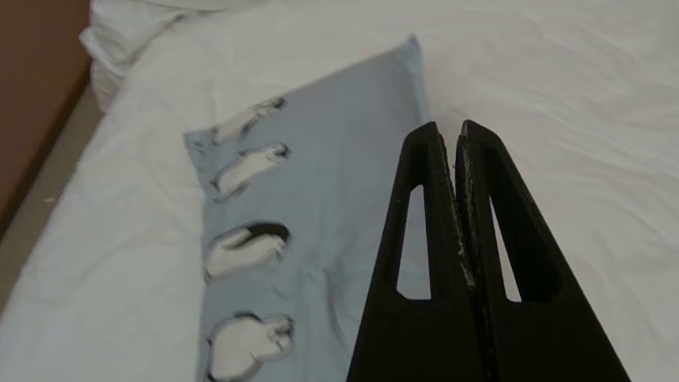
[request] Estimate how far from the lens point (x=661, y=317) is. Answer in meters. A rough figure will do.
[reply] Roughly 0.57m
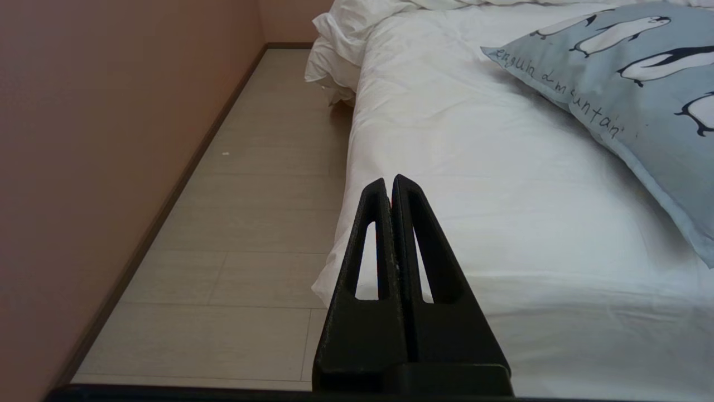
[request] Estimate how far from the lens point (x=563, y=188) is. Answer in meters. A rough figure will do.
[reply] Roughly 0.50m
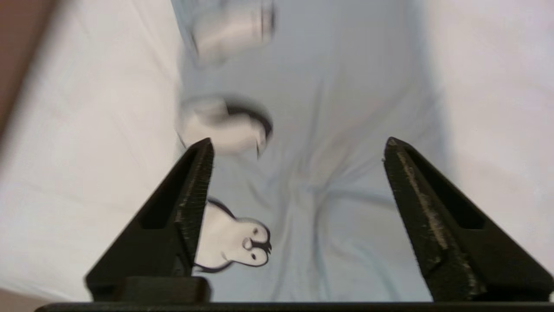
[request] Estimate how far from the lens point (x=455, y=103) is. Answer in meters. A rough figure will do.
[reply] Roughly 0.44m
